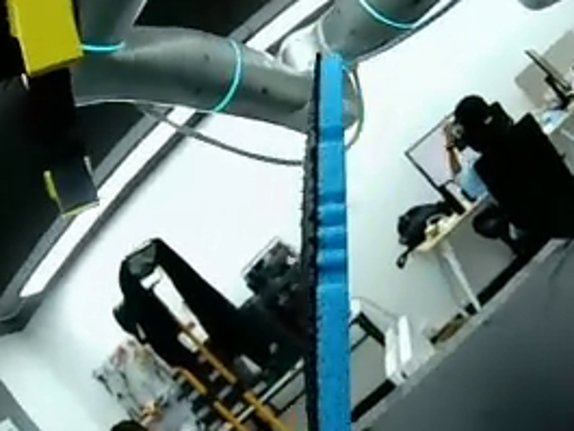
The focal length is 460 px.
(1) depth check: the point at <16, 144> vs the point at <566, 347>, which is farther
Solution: the point at <16, 144>
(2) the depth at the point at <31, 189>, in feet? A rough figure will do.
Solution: 11 feet
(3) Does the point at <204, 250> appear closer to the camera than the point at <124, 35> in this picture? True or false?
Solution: false
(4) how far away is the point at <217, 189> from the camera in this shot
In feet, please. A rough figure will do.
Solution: 11 feet
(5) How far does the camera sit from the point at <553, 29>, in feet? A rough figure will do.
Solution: 10 feet
